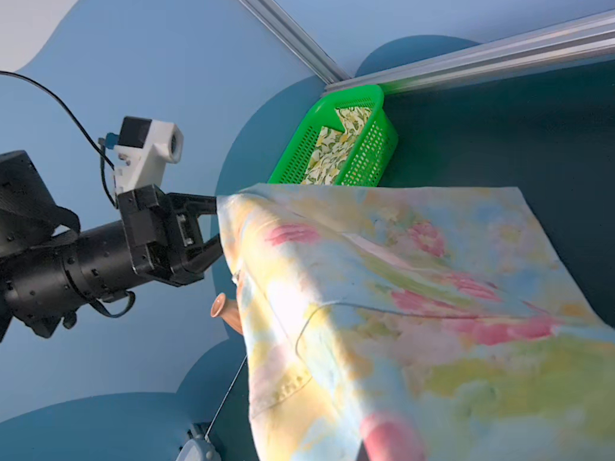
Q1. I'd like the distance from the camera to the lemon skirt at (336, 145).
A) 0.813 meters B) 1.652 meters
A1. A

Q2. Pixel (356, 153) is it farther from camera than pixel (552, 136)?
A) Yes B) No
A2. A

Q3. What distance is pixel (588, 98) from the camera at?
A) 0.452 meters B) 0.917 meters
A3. A

